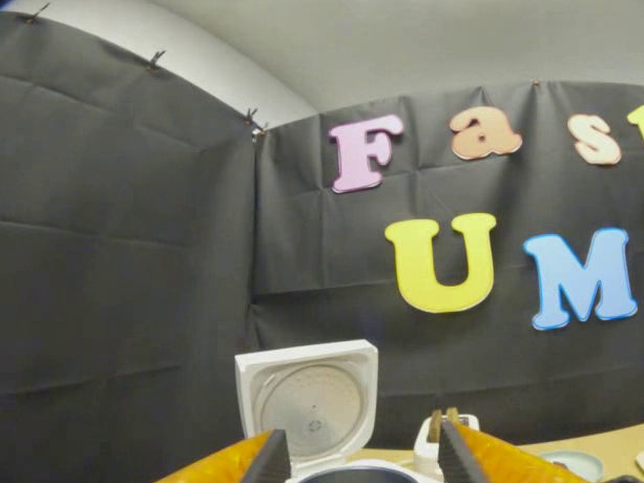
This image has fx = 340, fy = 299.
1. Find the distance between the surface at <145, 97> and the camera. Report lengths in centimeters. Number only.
97.1
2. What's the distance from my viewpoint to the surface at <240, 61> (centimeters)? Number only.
256.1
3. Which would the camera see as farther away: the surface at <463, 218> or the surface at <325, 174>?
surface at <325, 174>
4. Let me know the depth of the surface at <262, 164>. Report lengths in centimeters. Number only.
151.4
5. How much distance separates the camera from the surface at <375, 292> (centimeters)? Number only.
106.4
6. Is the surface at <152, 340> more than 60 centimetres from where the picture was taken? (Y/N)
Y.
